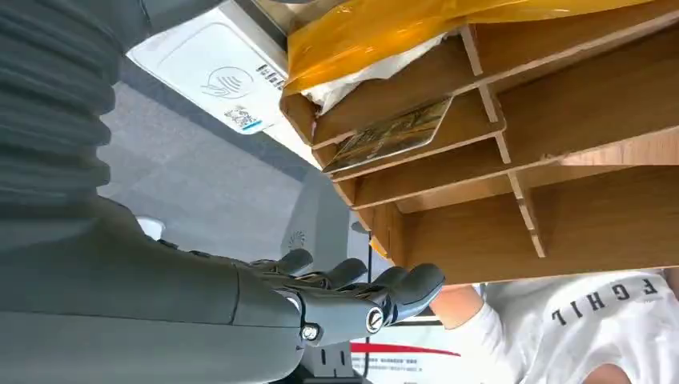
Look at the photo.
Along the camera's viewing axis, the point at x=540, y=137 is 177 millimeters out.
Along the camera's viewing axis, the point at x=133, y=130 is 1677 millimeters out.
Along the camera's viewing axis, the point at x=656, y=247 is 190 millimeters out.
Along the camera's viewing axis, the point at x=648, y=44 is 166 millimeters out.
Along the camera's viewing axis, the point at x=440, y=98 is 164 millimeters out.
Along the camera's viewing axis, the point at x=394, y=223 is 277 millimeters out.
